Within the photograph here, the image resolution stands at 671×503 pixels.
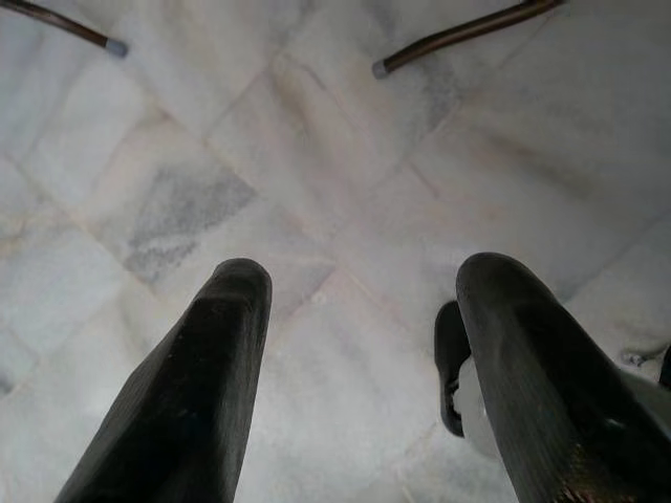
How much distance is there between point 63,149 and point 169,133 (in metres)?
0.202

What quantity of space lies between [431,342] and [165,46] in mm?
652

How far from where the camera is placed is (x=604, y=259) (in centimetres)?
61.3

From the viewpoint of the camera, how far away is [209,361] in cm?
6.2

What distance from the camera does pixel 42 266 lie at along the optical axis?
2.417 ft

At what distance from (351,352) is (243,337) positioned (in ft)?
1.972

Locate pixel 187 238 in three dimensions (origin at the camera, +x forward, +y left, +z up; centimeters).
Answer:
(69.7, 24.8, 1.9)

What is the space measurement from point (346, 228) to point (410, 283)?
0.420 feet

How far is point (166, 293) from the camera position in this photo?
2.293 feet

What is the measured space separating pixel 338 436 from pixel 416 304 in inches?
9.25

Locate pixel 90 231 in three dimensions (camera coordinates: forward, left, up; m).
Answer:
(0.725, 0.423, 0.032)

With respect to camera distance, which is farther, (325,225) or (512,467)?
(325,225)

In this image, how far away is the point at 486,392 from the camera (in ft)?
0.284

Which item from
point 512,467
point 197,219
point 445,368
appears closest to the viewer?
point 512,467

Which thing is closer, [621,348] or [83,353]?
[621,348]

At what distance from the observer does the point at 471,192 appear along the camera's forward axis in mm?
640

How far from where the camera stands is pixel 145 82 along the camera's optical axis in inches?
28.36

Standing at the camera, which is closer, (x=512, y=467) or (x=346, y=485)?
(x=512, y=467)

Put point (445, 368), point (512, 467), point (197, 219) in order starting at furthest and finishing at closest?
point (197, 219), point (445, 368), point (512, 467)

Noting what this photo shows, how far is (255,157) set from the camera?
27.02 inches

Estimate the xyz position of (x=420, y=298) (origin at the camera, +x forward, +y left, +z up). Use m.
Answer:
(0.642, -0.123, -0.072)

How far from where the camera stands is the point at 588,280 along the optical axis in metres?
0.615

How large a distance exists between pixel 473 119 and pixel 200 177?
1.442ft
